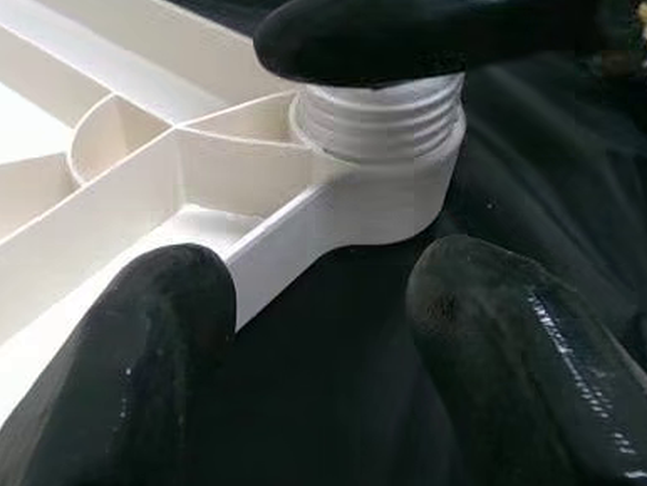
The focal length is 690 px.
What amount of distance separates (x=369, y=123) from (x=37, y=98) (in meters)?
0.131

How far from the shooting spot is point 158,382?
0.065 meters

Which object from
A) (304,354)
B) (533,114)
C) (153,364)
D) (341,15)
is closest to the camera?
(153,364)

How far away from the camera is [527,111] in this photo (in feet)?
0.886

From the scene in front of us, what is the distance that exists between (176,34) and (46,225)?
0.111 meters

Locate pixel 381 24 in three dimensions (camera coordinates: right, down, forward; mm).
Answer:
(10, -37, 119)

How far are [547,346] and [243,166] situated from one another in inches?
5.42

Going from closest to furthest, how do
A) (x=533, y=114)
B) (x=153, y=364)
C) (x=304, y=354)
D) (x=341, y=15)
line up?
(x=153, y=364) < (x=341, y=15) < (x=304, y=354) < (x=533, y=114)

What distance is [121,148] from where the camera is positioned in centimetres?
21.2

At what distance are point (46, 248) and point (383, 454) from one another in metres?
0.097

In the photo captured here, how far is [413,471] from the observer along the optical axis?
0.160 m

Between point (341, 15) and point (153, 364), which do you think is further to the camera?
point (341, 15)

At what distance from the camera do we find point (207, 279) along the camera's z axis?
0.289ft

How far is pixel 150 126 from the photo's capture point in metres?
0.204

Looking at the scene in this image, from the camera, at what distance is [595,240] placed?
229 mm

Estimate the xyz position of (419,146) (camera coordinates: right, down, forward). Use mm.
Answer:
(25, -25, 183)

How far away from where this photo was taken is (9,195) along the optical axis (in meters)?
0.192

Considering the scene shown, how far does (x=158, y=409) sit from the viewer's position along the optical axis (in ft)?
0.206

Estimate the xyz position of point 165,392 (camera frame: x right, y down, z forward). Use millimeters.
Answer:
(-15, 15, 65)

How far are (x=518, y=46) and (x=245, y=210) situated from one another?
0.327 ft

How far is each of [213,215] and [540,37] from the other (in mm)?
110

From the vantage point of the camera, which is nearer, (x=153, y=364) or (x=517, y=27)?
(x=153, y=364)
